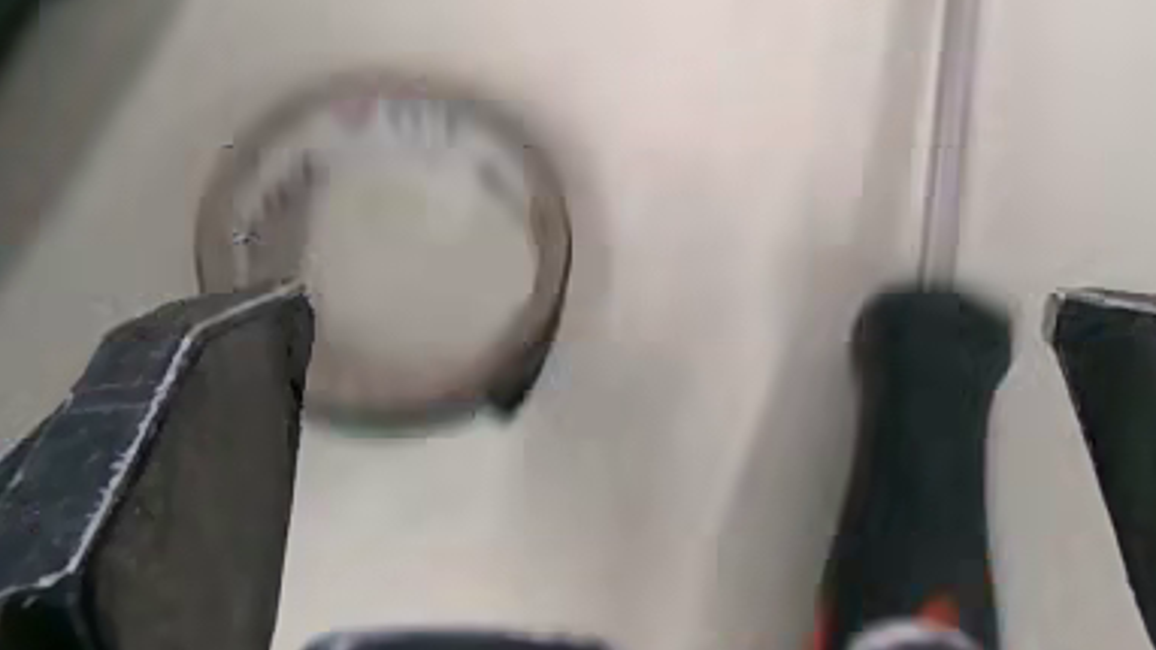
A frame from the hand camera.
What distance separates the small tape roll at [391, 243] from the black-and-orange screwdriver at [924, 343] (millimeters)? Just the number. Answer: 72
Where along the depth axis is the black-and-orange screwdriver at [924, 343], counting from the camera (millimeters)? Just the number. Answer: 157
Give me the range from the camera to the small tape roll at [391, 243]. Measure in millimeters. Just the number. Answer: 160
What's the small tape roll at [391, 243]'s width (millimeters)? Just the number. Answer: 49
